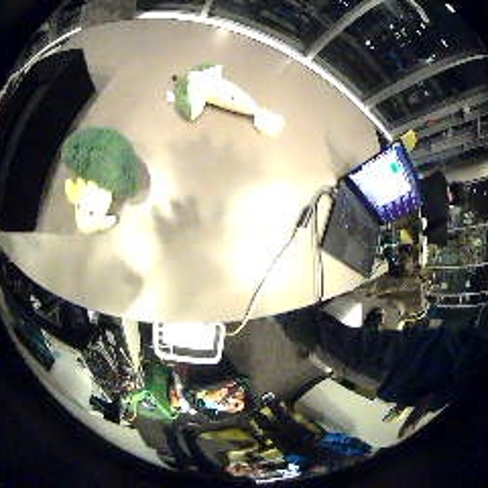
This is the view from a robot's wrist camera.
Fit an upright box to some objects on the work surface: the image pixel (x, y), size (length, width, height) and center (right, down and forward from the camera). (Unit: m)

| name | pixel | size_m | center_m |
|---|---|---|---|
| green and white plush toy | [206, 84] | [0.270, 0.166, 0.059] | [-0.032, -0.293, 0.244] |

